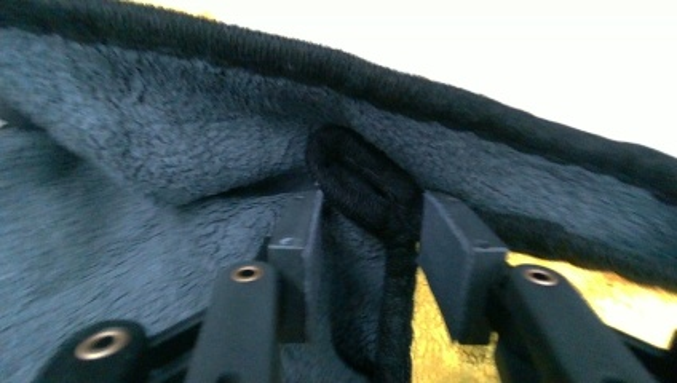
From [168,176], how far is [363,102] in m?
0.069

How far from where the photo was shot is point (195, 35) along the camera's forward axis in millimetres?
91

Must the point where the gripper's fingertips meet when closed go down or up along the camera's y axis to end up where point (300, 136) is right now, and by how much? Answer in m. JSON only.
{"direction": "up", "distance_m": 0.026}

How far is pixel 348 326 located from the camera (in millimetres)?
103

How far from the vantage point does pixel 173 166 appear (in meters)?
0.114

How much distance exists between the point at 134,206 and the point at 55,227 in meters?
0.026

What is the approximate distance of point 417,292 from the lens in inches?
4.12

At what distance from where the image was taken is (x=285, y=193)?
0.129m

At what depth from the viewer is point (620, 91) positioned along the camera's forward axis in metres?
0.181

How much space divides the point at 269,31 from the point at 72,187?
119 millimetres

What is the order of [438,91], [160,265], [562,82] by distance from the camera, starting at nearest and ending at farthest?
[438,91] < [160,265] < [562,82]

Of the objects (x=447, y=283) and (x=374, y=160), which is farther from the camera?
(x=374, y=160)

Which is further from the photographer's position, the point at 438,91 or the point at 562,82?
the point at 562,82

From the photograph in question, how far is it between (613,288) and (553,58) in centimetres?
13.6

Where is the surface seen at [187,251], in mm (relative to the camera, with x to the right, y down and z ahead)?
(-51, 21, 118)

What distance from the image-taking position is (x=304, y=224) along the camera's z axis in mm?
85

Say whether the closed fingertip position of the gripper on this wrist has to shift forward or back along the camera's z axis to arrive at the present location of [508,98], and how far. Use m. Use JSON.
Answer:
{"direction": "forward", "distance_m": 0.062}

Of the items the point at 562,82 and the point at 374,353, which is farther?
the point at 562,82

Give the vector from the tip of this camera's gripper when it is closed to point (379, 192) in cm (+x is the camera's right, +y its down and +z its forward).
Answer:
(0.5, -0.6, 0.7)

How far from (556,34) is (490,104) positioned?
150 millimetres

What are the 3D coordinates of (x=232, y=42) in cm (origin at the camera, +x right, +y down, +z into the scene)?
(-2.8, -4.0, 9.2)

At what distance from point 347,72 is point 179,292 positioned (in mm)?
82

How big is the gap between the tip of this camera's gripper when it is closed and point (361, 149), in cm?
2.2

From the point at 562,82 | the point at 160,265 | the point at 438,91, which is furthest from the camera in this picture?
the point at 562,82

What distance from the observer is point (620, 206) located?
103 millimetres

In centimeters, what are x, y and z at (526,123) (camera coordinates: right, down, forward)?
(5.2, -1.9, 9.6)

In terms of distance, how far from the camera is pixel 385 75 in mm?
95
